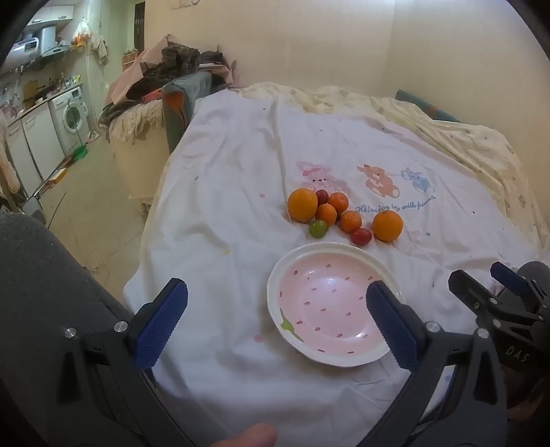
1. The pink plate at pixel [292, 275] — depth? (Unit: centimeters) Number only.
29.8
2. Please determine how far apart the surface at [276, 236] and the red plum at pixel [361, 236] are. (Unit: centimeters) Number only.
15.3
3. Okay, the green plum at pixel [318, 229] versus the surface at [185, 377]: which one's closer to the camera?
surface at [185, 377]
4. Give the depth of the red plum at pixel [361, 236] relative to the camera. (Unit: centimeters) Number only.
36.2
5. what is distance of the surface at [108, 251] to the camera
(Unit: centimeters) Number only.
82.7
6. How far is the big orange at pixel [303, 205] from me, looking through this camera? (Unit: centimeters) Number only.
37.7
7. Depth-wise, the surface at [314, 235] or the surface at [443, 117]: which comes first?
surface at [314, 235]
8. Not the pixel distance, the real one: how far is the big orange at pixel [303, 205] from the pink plate at pixel [292, 275]? (Unit: centimeters) Number only.
13.4
